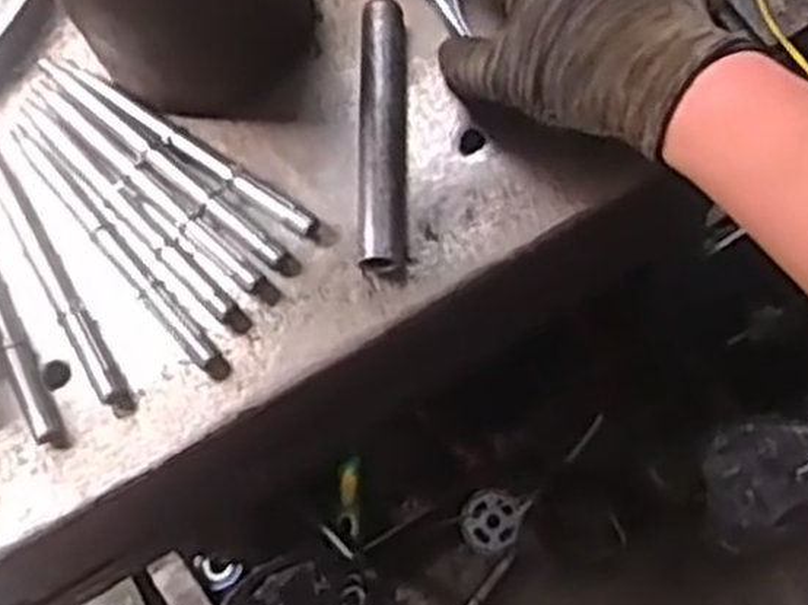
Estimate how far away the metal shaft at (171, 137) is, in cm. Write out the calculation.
Opposite edges: (39, 59), (311, 236)
Physical size: about 15.8 cm
Size in pixels = sqrt((311 - 39)^2 + (236 - 59)^2) = 325 px
Focal length: about 1090 px
Depth = focal length * physical size / size in pixels = 1090 * 15.8 / 325 = 53.0 cm
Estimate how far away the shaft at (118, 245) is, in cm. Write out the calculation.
Opposite edges: (16, 131), (228, 375)
Physical size: about 15.4 cm
Size in pixels = sqrt((228 - 16)^2 + (375 - 131)^2) = 323 px
Depth = focal length * physical size / size in pixels = 1090 * 15.4 / 323 = 52.0 cm
